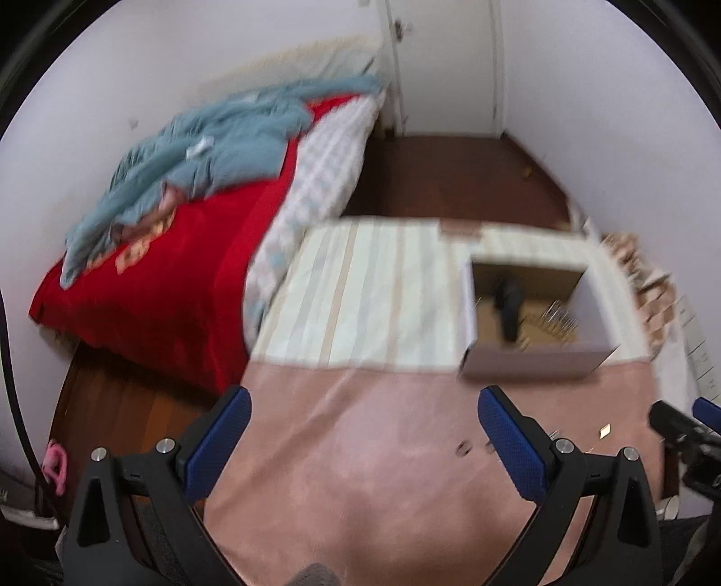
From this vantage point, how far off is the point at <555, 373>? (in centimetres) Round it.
About 26 cm from the camera.

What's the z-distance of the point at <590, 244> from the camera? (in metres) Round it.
Around 0.38 m.

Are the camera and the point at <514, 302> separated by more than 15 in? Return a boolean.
False

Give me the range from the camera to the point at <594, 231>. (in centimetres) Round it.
72 cm, roughly.

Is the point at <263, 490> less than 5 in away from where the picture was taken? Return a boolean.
False

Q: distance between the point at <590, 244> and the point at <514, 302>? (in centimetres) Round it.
Close to 30 cm.

